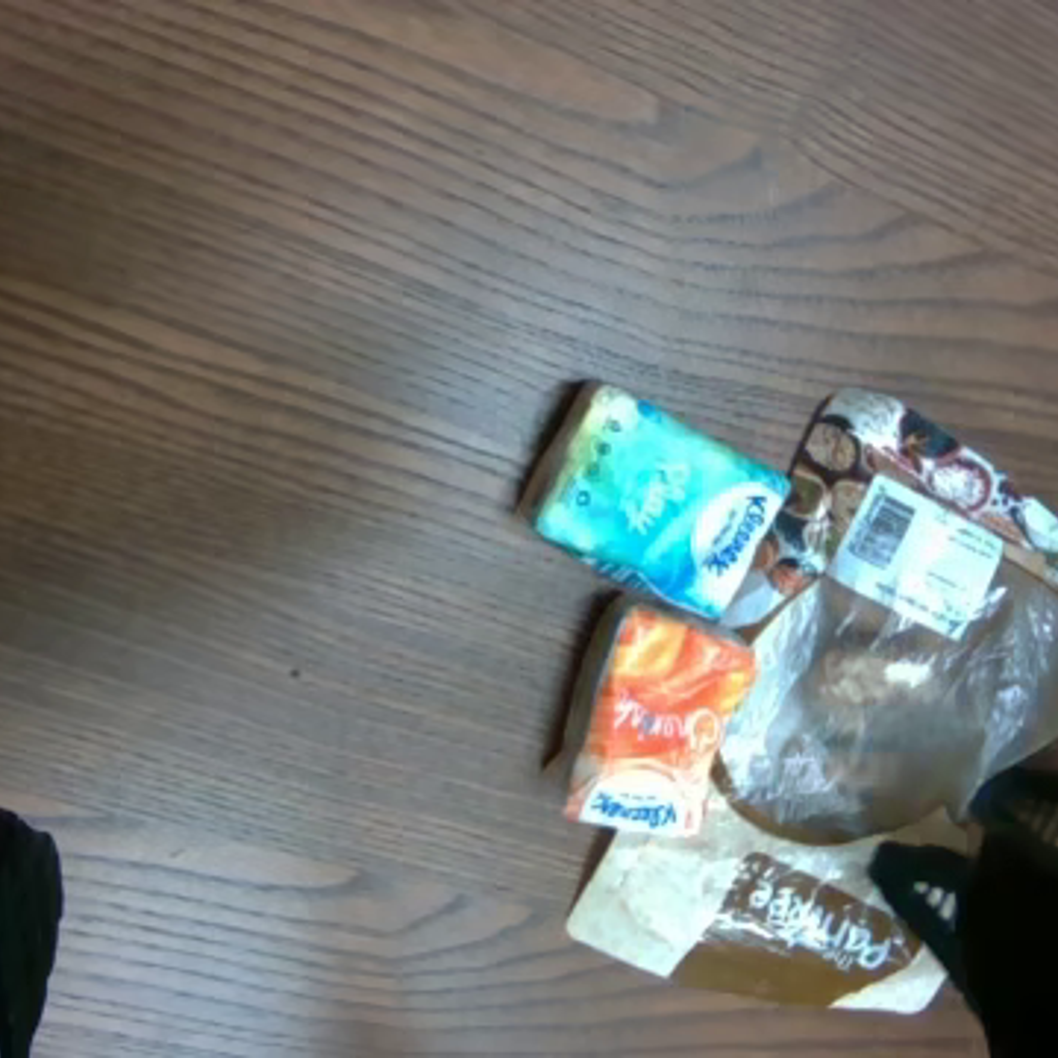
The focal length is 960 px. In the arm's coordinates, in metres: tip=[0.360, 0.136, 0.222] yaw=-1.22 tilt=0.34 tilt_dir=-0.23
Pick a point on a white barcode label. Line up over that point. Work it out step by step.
White barcode label: at (894, 536)
Going straight down, the gripper lands at: (365, 516)
Error right in the picture ≈ 0.183 m
Error up in the picture ≈ -0.007 m
Picture right, in the arm's axes = (cos(yaw), sin(yaw)) = (cos(-1.22), sin(-1.22)) = (0.344, -0.939)
Picture up, in the arm's axes = (-sin(yaw), cos(yaw)) = (0.939, 0.344)
Move = error right · picture right + error up · picture up = 0.183 · (0.344, -0.939) + (-0.007) · (0.939, 0.344) = (0.056, -0.174) m
Target = tip + move = (0.360, 0.136) + (0.056, -0.174) = (0.416, -0.038) m
Length of the move = √(0.056² + (-0.174)²) = 0.183 m
Lined up before the move (within 0.02 m)? 0.183 ≥ 0.02, so no
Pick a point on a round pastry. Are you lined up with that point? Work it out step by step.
Round pastry: at (894, 706)
Going straight down, the gripper lands at: (365, 516)
Error right in the picture ≈ 0.189 m
Error up in the picture ≈ -0.070 m
Picture right, in the arm's axes = (cos(yaw), sin(yaw)) = (cos(-1.22), sin(-1.22)) = (0.344, -0.939)
Picture up, in the arm's axes = (-sin(yaw), cos(yaw)) = (0.939, 0.344)
Move = error right · picture right + error up · picture up = 0.189 · (0.344, -0.939) + (-0.070) · (0.939, 0.344) = (-0.001, -0.202) m
Target = tip + move = (0.360, 0.136) + (-0.001, -0.202) = (0.359, -0.066) m
Length of the move = √((-0.001)² + (-0.202)²) = 0.202 m
Lined up (within 0.02 m)? 0.202 ≥ 0.02, so no
